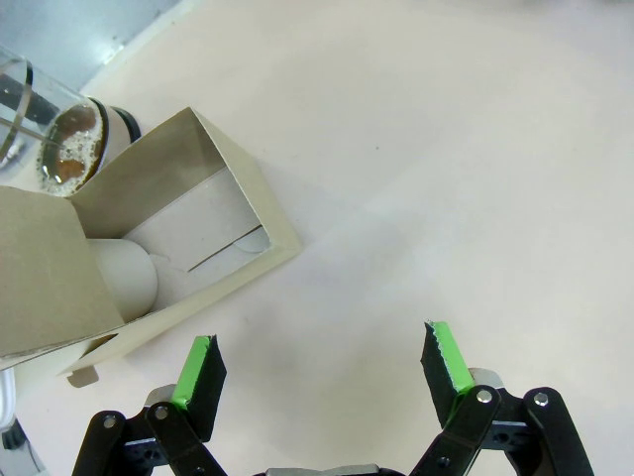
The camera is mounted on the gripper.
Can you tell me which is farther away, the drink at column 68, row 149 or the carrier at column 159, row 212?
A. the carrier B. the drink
A. the carrier

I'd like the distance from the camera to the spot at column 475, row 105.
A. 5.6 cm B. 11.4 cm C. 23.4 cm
C. 23.4 cm

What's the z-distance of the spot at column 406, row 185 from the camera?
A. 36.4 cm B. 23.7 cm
B. 23.7 cm

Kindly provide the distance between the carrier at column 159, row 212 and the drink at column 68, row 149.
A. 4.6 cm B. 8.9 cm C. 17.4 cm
B. 8.9 cm

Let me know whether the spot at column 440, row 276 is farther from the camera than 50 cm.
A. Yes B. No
B. No

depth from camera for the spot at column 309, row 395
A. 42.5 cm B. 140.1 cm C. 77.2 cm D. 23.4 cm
D. 23.4 cm

